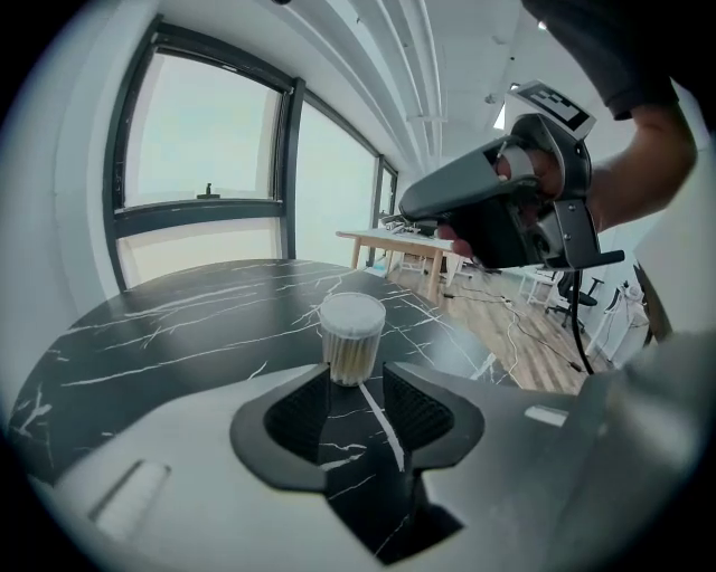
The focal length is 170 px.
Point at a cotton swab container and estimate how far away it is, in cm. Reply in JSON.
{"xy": [351, 316], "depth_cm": 13.1}
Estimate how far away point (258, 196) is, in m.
0.871
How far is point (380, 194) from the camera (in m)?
2.379
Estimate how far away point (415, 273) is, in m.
2.892
